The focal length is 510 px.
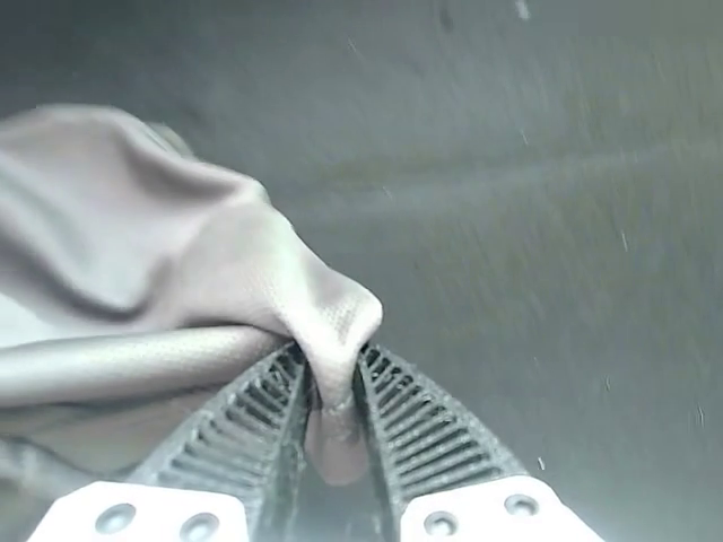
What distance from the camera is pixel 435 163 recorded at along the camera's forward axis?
0.286 metres

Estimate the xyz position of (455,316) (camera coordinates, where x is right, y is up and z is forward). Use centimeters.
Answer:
(5.3, -2.7, 27.0)

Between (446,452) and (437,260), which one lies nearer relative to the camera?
(446,452)

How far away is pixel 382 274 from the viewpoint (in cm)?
26.5

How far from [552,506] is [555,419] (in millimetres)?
227

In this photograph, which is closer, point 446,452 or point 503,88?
point 446,452

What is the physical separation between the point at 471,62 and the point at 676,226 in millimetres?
160

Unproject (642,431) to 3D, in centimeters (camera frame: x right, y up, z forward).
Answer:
(15.7, -9.1, 28.2)

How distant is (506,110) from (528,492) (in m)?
0.276

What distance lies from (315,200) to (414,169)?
0.059m

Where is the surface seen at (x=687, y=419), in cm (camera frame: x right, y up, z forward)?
(18.7, -8.7, 29.0)

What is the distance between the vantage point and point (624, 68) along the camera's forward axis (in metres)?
0.333

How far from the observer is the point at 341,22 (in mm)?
291

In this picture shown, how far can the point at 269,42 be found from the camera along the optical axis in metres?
0.277

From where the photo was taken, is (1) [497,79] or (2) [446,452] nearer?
(2) [446,452]

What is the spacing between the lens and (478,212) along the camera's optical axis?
0.286 m

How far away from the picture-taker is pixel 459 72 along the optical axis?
30.3cm

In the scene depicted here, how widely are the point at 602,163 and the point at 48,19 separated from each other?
31.2 cm

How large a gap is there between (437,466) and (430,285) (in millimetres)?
199

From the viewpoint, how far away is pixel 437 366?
262mm

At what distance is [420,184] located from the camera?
28.1 cm
